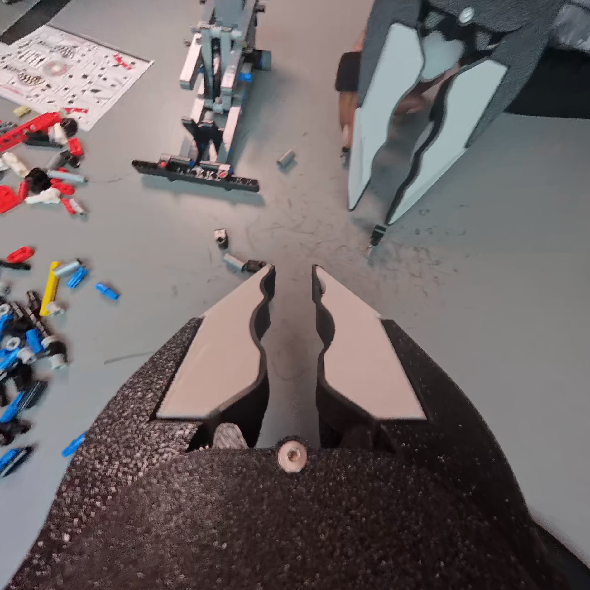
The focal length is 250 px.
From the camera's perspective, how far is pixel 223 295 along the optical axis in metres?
0.180

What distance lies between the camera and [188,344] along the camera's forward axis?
0.084 meters

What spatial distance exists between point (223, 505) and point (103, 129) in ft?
1.004

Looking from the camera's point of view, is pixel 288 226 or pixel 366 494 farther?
pixel 288 226

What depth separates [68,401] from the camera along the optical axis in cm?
15.6

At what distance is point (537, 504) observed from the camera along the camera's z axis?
14.2 cm

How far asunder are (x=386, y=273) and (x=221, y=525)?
17.5 cm

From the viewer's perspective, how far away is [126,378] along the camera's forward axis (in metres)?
0.161

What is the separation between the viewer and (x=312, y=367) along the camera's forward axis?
16.5 cm

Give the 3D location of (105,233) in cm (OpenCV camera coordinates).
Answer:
(-14.5, -4.8, 19.4)

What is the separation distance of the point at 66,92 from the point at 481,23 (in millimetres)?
338

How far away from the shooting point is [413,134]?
0.232m

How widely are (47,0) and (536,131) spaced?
0.542 metres

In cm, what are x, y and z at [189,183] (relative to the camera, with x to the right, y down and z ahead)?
(-8.8, -9.4, 21.1)

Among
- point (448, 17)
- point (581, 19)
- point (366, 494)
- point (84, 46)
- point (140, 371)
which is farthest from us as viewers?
point (84, 46)

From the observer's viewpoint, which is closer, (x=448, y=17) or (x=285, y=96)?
(x=448, y=17)

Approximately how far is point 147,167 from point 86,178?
0.057m

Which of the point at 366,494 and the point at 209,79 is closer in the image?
the point at 366,494

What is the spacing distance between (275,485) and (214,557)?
0.013m

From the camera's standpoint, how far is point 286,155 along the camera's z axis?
0.212 meters

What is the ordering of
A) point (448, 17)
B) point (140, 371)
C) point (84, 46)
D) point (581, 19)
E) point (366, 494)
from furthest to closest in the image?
point (84, 46), point (581, 19), point (448, 17), point (140, 371), point (366, 494)

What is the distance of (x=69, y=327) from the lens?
17.1 centimetres

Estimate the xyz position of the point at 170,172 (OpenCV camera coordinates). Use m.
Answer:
(-0.098, -0.097, 0.199)
